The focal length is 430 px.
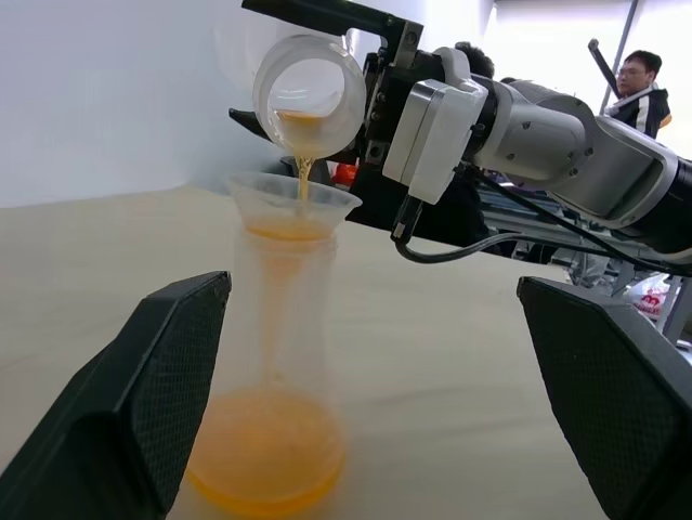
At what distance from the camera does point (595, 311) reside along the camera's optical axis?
73 mm

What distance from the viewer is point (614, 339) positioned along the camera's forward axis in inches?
2.66

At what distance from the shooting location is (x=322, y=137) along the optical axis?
0.194m

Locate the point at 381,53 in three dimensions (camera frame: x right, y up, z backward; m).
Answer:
(0.018, 0.104, -0.213)

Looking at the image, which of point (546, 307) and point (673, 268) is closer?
point (546, 307)

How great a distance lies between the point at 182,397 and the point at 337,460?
0.625ft

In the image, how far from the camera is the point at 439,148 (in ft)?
0.592

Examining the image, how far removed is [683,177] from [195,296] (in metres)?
0.295

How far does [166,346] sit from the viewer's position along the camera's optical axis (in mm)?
66

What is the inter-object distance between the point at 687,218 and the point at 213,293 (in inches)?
11.59

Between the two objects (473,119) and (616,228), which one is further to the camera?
(616,228)

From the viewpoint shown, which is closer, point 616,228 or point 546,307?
point 546,307

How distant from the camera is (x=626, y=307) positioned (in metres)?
0.075

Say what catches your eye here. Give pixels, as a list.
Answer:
- bottle (275, 379)
- funnel (294, 204)

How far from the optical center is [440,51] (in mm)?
227

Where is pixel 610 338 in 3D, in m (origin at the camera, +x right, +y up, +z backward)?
(0.043, -0.013, -0.069)

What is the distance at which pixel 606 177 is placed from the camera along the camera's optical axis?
25.6 cm

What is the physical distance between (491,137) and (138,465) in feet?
0.735
